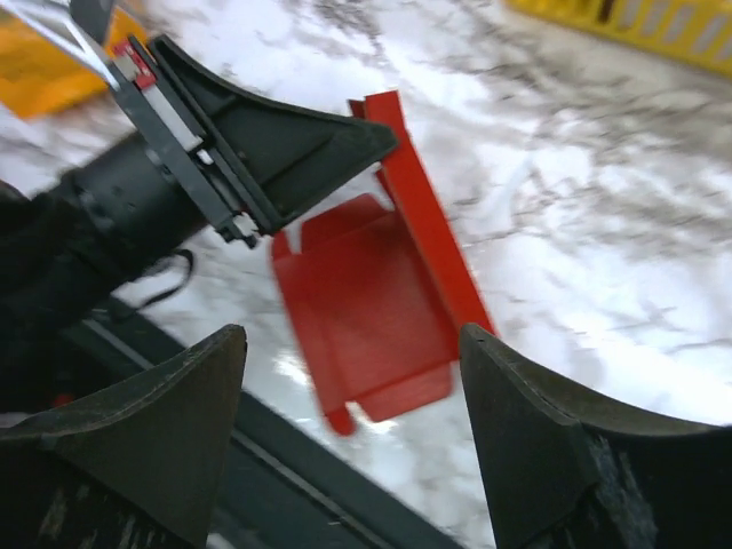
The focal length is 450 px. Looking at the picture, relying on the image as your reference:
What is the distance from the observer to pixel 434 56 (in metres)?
0.347

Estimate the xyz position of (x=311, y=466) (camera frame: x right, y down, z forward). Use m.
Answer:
(-0.041, 0.136, 0.321)

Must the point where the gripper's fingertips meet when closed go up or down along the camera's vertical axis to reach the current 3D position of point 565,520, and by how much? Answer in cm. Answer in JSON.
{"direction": "down", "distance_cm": 1.9}

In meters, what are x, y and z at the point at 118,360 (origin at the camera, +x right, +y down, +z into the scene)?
(-0.208, 0.070, 0.370)

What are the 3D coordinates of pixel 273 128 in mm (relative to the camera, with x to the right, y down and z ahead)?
(-46, -71, 216)

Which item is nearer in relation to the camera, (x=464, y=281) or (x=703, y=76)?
(x=464, y=281)

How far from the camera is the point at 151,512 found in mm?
86

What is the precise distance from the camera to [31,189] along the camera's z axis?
0.419 meters

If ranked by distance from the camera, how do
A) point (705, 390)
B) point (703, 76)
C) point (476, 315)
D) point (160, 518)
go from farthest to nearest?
1. point (703, 76)
2. point (705, 390)
3. point (476, 315)
4. point (160, 518)

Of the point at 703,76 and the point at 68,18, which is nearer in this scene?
the point at 68,18

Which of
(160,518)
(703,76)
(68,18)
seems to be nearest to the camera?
(160,518)

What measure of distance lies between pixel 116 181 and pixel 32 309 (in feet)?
0.220

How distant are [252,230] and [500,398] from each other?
0.129 m

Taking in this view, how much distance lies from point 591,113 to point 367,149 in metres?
0.186

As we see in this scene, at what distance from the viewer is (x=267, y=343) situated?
34.2cm

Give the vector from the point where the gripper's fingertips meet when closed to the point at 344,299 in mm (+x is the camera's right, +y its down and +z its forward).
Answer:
(-11, -4, 172)

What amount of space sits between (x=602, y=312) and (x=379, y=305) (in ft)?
0.484

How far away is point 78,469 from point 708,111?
1.251 feet

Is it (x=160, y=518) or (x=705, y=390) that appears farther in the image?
(x=705, y=390)

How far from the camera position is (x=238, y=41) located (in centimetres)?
39.0

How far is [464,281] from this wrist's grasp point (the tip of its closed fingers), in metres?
0.100

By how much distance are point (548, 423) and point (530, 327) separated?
23.8 cm

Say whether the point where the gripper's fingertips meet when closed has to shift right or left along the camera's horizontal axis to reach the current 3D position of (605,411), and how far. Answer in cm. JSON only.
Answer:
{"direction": "right", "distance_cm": 4.7}

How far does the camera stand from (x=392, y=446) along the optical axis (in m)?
0.310

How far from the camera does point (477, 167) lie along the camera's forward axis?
12.83 inches

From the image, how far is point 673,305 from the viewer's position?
0.284 m

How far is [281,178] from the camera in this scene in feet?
0.715
